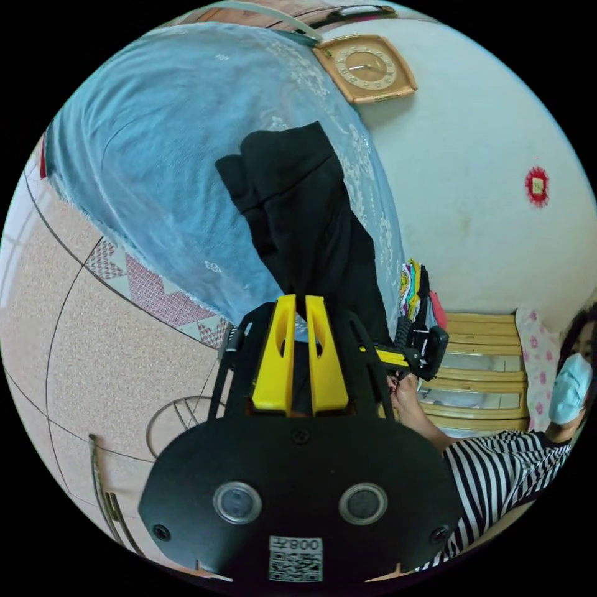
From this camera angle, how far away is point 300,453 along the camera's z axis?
42 mm

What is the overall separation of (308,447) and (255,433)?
0.059 feet

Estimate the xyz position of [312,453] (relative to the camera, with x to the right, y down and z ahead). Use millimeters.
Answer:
(4, 46, 42)

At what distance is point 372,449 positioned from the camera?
0.042 m

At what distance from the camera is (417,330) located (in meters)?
1.133

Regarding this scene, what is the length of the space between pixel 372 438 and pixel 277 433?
0.031 meters

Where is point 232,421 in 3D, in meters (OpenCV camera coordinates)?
(-0.024, 0.041, 0.050)

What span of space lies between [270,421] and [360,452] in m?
0.032

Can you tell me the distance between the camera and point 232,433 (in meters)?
0.046

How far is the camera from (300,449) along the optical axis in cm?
4.3

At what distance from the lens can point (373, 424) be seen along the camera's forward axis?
4.8 centimetres

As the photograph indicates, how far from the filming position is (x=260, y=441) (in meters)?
0.045

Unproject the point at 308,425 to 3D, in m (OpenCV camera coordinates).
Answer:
(0.003, 0.040, 0.050)

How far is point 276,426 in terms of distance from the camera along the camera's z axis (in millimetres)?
49

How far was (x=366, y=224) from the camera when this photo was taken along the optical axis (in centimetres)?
54.3
